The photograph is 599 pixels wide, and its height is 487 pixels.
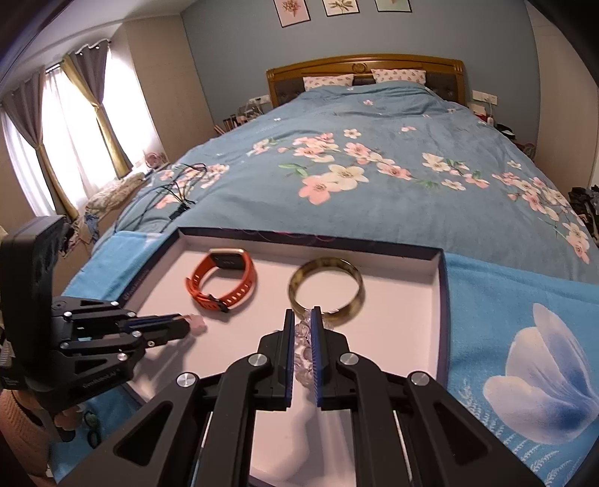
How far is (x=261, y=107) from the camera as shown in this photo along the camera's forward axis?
80.54 inches

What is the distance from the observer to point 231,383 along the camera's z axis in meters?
0.06

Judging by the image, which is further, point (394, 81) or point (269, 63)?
point (269, 63)

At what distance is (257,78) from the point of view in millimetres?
1807

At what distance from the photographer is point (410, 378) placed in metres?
0.06

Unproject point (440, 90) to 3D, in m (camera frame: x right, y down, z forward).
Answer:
(1.110, -1.346, 1.194)

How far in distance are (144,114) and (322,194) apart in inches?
96.00

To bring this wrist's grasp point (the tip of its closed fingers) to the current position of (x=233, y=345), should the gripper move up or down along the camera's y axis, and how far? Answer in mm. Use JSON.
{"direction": "down", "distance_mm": 32}

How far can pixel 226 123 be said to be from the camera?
198.4cm

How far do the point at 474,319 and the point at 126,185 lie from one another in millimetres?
2432

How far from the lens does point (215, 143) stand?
1.07m

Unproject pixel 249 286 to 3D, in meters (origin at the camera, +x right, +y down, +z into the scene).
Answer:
(-0.045, 0.023, 0.198)

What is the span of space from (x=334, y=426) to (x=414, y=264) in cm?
13.6

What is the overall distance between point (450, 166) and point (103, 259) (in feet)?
2.89

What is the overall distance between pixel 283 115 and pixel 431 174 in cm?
115.6

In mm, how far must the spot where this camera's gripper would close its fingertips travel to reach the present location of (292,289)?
64

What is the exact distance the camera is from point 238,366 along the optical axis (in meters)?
0.07

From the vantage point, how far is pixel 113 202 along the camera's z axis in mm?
1510

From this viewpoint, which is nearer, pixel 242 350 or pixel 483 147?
pixel 242 350

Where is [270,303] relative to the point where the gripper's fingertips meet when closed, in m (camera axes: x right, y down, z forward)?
(-0.026, 0.001, 0.064)

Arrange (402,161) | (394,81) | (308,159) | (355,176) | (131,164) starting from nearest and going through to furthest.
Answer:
(355,176)
(308,159)
(402,161)
(394,81)
(131,164)

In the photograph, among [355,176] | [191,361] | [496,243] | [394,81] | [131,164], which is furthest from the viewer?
[131,164]

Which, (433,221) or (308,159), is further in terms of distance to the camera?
(308,159)

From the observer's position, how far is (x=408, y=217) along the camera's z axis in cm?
33.7

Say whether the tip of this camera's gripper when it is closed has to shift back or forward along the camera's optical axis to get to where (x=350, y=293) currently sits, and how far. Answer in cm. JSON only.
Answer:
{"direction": "forward", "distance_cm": 5.4}

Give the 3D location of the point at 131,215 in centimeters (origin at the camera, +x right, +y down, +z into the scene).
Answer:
(-66.1, -17.4, 71.2)
